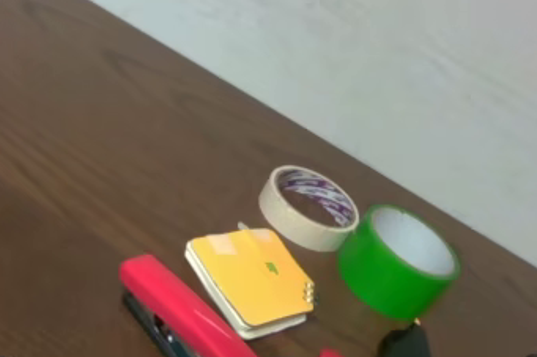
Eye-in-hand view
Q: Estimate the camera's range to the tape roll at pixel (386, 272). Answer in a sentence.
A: Its depth is about 39.1 centimeters.
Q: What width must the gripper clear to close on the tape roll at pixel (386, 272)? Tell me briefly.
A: Maybe 8.0 centimeters.
